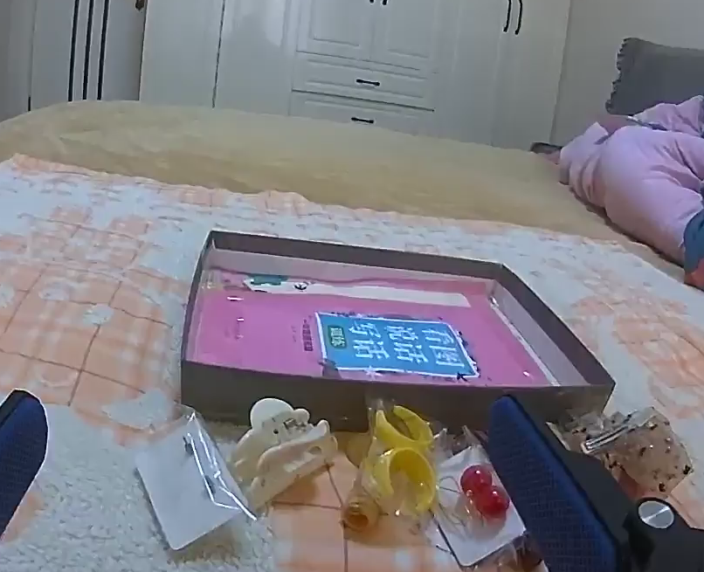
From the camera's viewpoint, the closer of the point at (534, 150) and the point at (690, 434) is the point at (690, 434).
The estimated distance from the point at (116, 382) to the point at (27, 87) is 339 cm.
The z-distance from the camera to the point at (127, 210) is 60 cm.
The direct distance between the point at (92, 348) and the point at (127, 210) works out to 31 cm.
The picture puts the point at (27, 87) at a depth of 280 cm.
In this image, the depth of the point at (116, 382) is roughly 31 cm.
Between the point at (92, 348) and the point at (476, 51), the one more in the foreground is the point at (92, 348).
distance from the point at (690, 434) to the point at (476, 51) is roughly 279 cm
